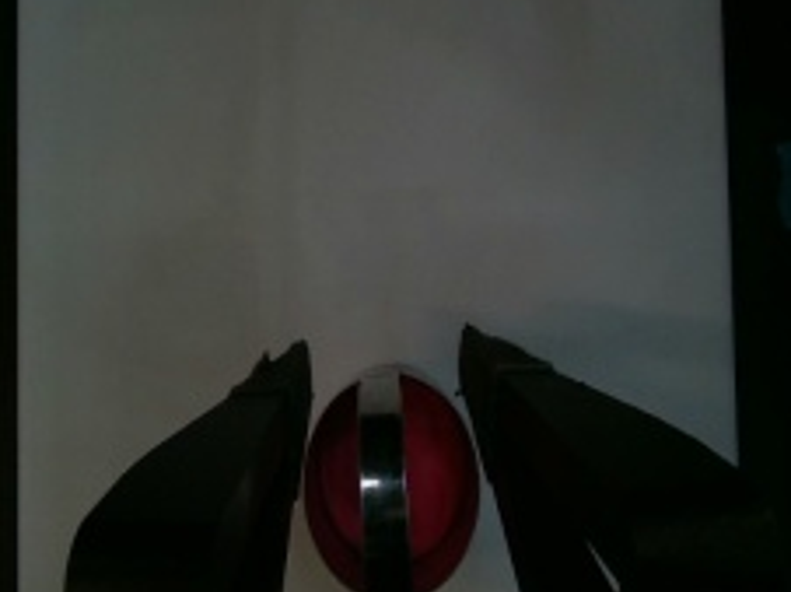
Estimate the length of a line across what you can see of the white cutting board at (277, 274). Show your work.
Actual span: about 28.2 cm
Opposite edges: (22, 274), (726, 274)
Apparent span = 726 - 22 = 704 px
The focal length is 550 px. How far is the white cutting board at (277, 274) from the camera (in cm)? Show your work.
Depth = focal length * actual span / apparent span = 550 * 28.2 / 704 = 22.0 cm
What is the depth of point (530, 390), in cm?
10.5
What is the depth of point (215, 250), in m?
0.225
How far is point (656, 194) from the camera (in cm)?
21.0
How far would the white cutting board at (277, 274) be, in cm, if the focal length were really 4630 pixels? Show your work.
Depth = focal length * actual span / apparent span = 4630 * 28.2 / 704 = 185.5 cm
